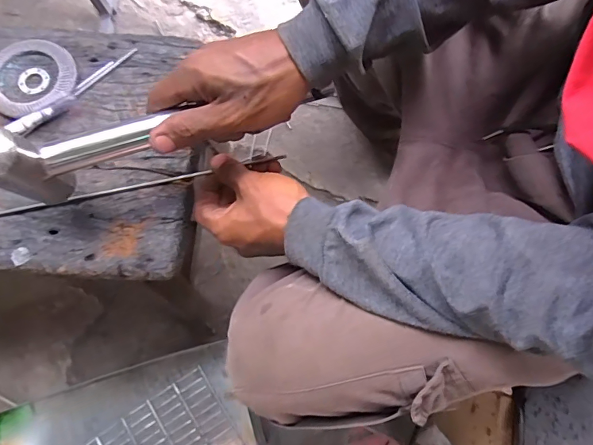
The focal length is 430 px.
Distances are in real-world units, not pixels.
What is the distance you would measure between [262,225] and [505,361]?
21.1 centimetres

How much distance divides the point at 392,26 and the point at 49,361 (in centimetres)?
76.4

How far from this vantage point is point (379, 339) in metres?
0.313

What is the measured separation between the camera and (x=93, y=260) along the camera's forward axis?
1.317 ft

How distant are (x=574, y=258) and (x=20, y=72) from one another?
0.508 m

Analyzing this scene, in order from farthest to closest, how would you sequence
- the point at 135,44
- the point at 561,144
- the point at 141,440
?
the point at 141,440 → the point at 135,44 → the point at 561,144

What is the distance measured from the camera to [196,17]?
3.052 feet

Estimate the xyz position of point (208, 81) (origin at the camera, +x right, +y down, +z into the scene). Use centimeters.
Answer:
(-6.0, -9.7, 30.6)

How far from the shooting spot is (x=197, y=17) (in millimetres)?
930

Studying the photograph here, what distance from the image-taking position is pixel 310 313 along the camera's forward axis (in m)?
0.320

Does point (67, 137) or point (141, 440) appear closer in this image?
point (67, 137)

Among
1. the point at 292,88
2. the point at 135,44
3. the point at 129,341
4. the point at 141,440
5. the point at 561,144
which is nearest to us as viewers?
the point at 292,88

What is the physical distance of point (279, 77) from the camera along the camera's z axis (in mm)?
302

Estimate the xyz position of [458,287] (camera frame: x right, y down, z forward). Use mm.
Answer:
(110, 44, 283)

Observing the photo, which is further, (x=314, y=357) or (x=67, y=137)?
(x=67, y=137)

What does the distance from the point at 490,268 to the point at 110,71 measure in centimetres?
39.9

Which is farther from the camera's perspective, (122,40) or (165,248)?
(122,40)

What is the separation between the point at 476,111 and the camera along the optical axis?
0.413m

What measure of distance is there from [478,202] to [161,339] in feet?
1.952

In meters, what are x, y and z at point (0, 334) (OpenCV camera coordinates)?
(-0.514, 0.197, 0.806)

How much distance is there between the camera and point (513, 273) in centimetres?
26.6

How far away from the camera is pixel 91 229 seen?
40.7 cm

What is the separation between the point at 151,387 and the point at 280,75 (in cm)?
54.9
